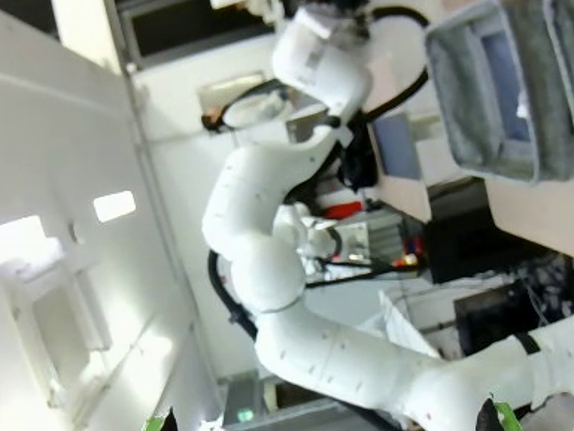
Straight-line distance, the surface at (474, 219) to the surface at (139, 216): 3838 millimeters.
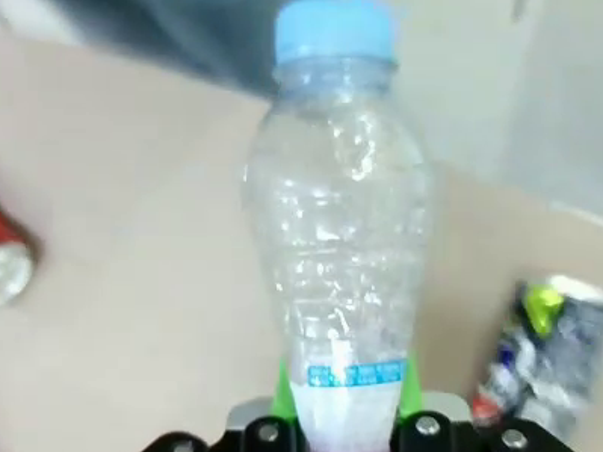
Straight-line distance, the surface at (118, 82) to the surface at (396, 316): 266 millimeters.
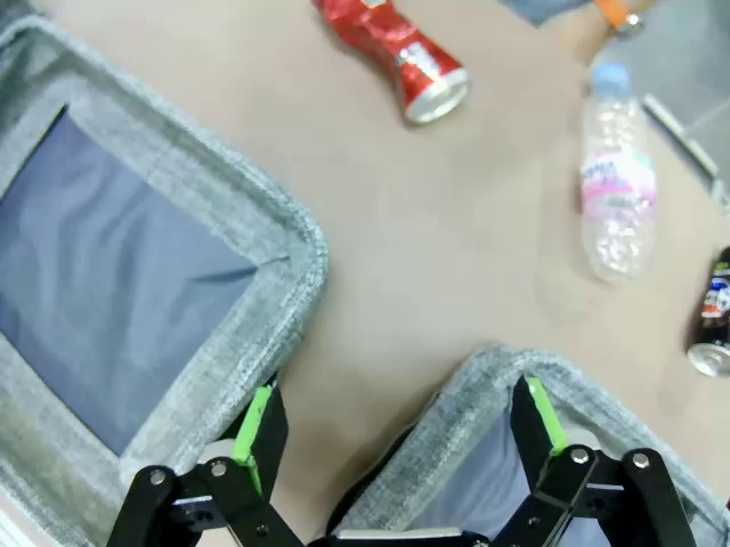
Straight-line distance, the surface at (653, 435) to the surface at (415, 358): 154 millimeters.
